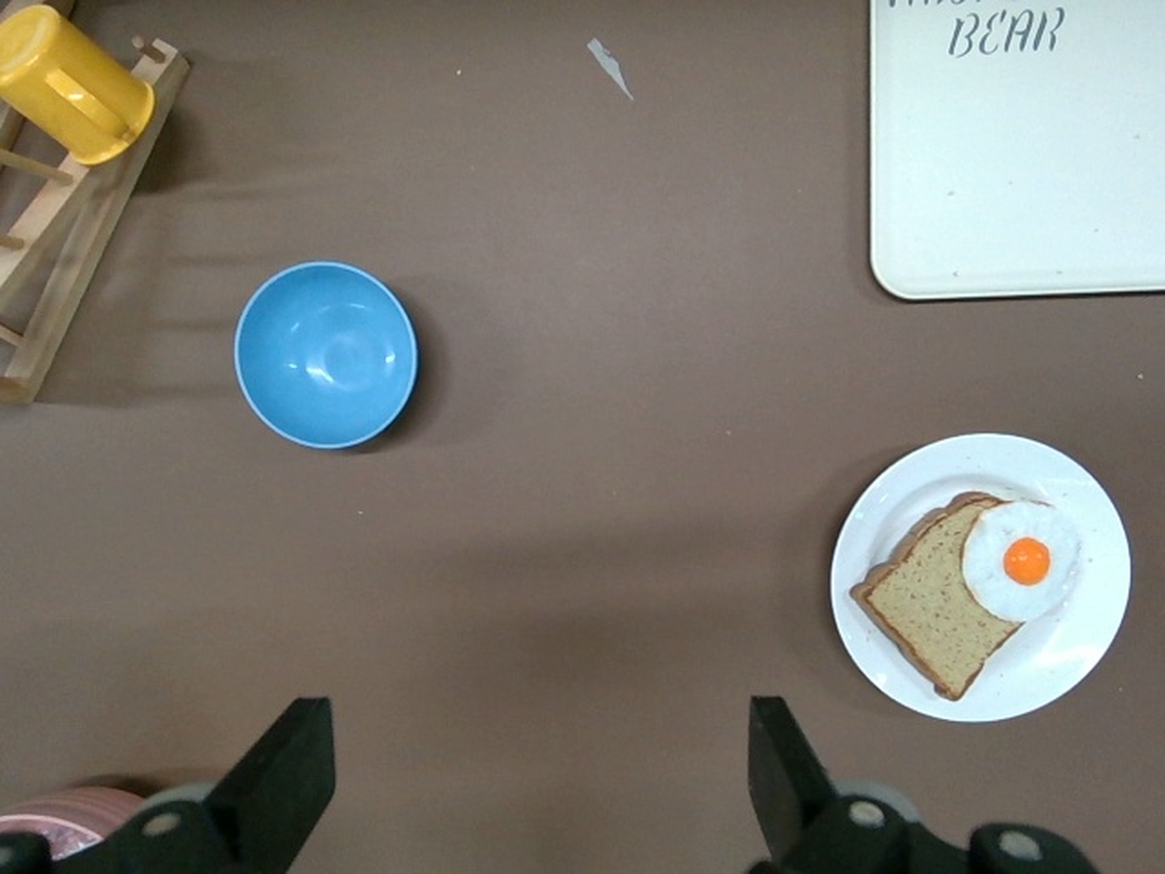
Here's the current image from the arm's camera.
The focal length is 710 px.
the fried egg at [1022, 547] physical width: 0.08 m
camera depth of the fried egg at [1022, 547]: 0.52 m
